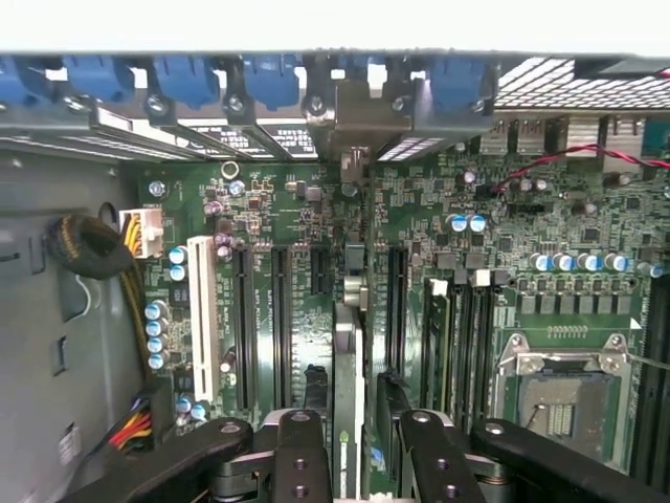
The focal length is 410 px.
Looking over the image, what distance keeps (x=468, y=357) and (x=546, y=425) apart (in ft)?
0.205

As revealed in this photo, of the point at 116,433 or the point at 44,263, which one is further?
the point at 116,433

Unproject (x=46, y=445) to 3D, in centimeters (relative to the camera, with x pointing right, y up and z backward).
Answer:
(-11.2, -7.4, -15.8)

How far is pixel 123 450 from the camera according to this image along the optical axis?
0.619 ft

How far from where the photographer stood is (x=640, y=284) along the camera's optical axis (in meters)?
0.223

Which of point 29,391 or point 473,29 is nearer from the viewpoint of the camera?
point 473,29

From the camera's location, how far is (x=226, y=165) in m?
0.213

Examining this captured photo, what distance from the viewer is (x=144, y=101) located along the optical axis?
10.4cm

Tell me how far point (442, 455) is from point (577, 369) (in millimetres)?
182

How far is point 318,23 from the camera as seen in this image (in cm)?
6.1

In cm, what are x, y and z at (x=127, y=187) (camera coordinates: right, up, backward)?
(-10.7, 3.6, -21.2)

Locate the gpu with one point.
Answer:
(348, 367)

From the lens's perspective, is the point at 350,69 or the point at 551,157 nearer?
the point at 350,69

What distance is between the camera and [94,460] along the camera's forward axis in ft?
0.578

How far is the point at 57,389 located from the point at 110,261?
2.17 inches

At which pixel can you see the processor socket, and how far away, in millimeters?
(560, 393), 229 millimeters

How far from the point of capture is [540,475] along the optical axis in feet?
0.280

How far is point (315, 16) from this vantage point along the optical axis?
0.201ft

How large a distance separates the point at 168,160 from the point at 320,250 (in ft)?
0.291
